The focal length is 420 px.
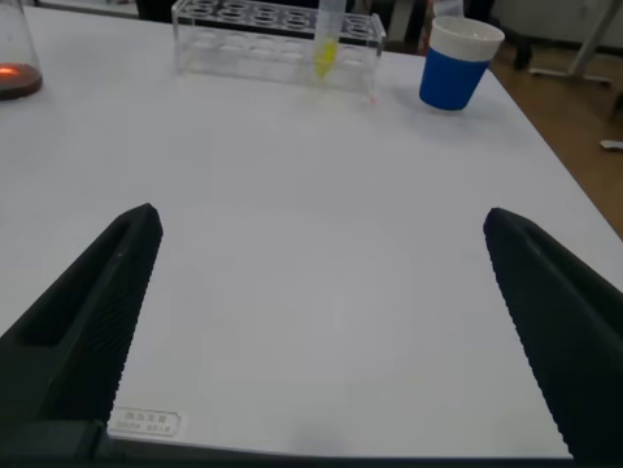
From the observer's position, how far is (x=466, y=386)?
24.6 cm

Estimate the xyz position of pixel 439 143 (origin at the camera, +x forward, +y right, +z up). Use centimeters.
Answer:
(45.6, 13.6, 9.6)

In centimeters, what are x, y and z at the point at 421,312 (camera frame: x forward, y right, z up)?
(28.2, 7.2, -5.2)

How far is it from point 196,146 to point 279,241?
14.4 centimetres

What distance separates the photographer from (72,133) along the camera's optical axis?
381mm

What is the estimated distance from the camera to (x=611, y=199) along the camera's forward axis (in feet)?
5.910

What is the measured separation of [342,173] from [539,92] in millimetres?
2645

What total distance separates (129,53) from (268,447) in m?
0.505

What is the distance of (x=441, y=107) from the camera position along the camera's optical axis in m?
0.508

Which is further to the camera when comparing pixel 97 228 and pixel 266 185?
pixel 266 185

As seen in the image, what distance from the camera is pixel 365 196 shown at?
1.210 ft

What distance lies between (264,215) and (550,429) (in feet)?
0.757

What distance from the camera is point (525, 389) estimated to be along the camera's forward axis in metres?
0.251

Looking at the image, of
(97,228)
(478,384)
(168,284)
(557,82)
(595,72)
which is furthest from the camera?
(595,72)

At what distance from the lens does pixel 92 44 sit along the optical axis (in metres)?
0.527

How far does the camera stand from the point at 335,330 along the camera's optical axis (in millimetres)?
262

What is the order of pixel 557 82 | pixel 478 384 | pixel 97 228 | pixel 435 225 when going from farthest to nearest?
pixel 557 82
pixel 435 225
pixel 97 228
pixel 478 384

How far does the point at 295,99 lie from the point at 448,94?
6.90 inches

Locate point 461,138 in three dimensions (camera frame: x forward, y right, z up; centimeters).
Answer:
(47.0, 16.4, 10.5)

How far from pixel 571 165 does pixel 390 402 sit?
210.3 cm

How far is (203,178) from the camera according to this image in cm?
35.7

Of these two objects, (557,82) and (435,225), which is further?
(557,82)

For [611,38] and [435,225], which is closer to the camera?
[435,225]
